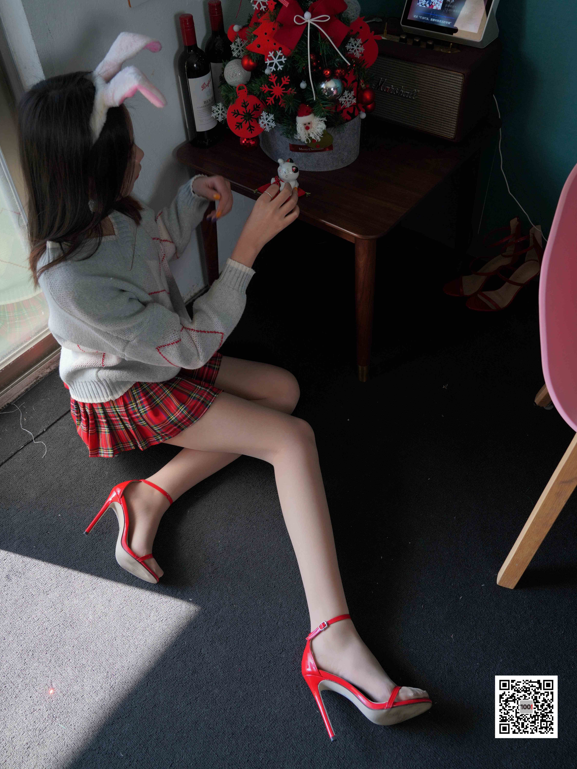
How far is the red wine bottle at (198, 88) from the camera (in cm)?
151.1
